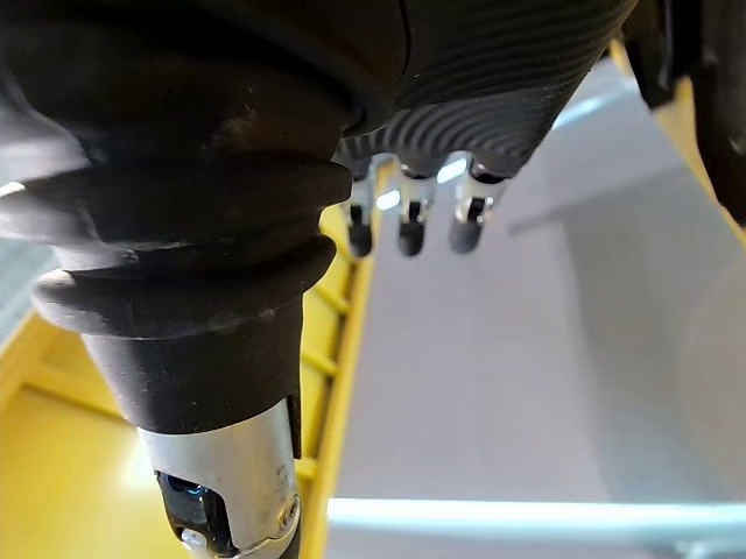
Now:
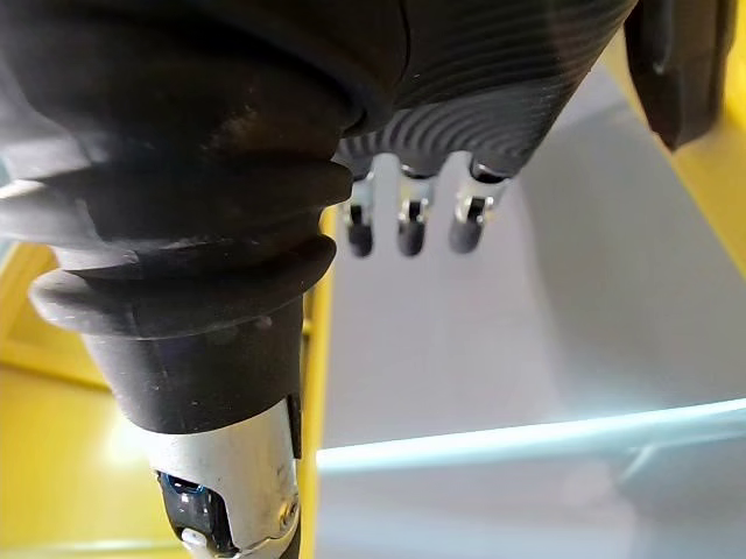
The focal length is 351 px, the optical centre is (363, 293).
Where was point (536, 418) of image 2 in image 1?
[571, 496]
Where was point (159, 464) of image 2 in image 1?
on the gripper
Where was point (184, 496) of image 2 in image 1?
on the gripper
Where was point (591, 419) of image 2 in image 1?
[634, 505]
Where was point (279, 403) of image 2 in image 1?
on the gripper
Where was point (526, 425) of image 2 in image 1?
[558, 503]
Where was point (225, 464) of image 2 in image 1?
on the gripper
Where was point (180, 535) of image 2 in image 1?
on the gripper
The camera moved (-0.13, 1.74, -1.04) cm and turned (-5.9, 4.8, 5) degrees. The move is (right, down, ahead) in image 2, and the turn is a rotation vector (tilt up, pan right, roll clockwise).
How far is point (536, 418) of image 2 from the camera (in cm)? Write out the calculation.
Same point in image 1: (571, 496)
Lens distortion: small
Corrected for the turn = (571, 496) rotated by (5.9, -4.8, -5) degrees = (538, 427)
Parallax in y = 427 - 418 = 9 px, too small to triangulate
Depth by eye ≈ 72.2 cm
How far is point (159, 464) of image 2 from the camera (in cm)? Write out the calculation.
Same point in image 1: it moves with the camera, so can't triangulate
Depth by eye ≈ 7.0 cm
